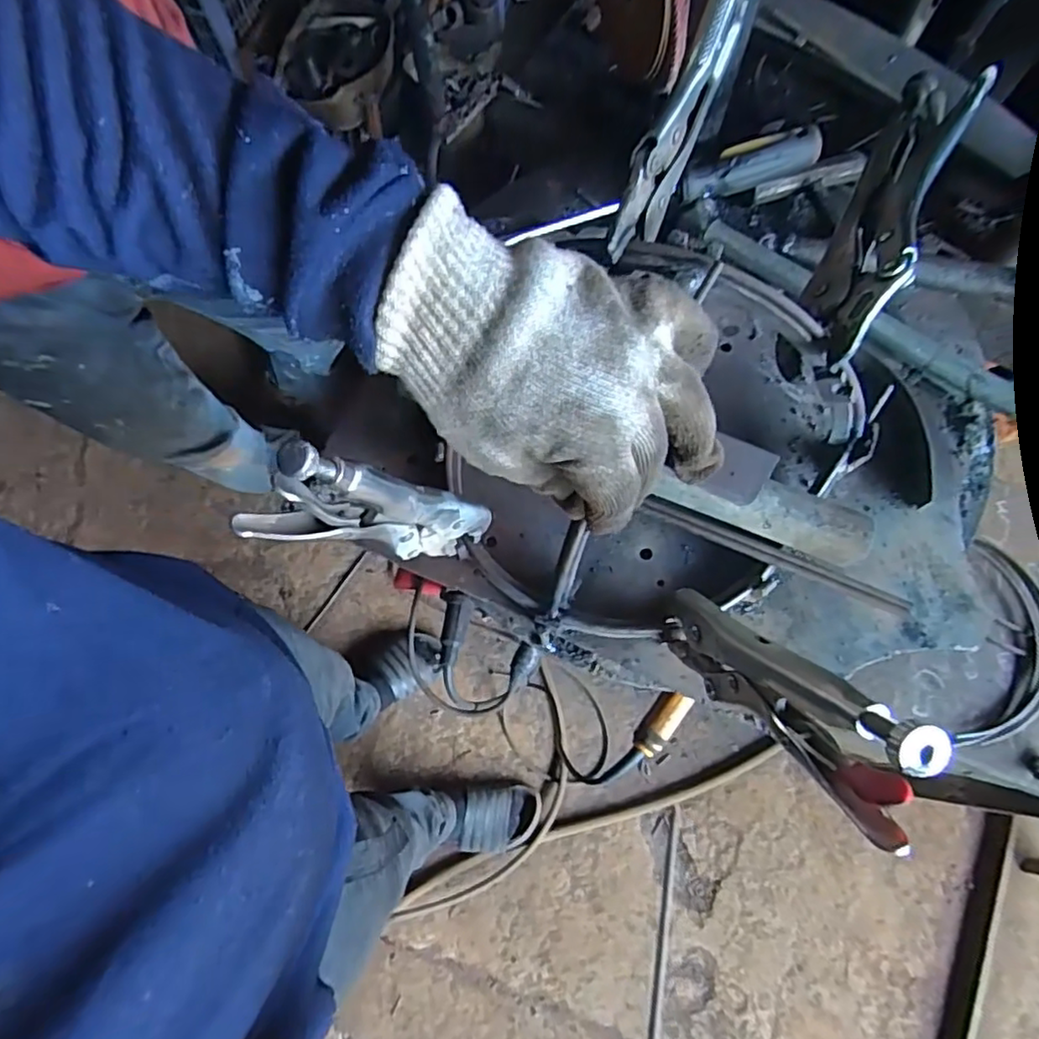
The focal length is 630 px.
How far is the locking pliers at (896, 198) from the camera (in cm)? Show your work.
Edge pixels: (981, 73), (836, 368)
Actual size across the line of sight ~ 18.5 cm
Size in the image = sqrt((981 - 836)**2 + (368 - 73)**2) = 329 px
Depth = focal length * actual size / size in the image = 630 * 18.5 / 329 = 35.4 cm
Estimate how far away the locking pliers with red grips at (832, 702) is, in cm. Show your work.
Edge pixels: (667, 617), (943, 772)
Actual size across the line of sight ~ 13.7 cm
Size in the image = sqrt((943 - 667)**2 + (772 - 617)**2) = 317 px
Depth = focal length * actual size / size in the image = 630 * 13.7 / 317 = 27.2 cm
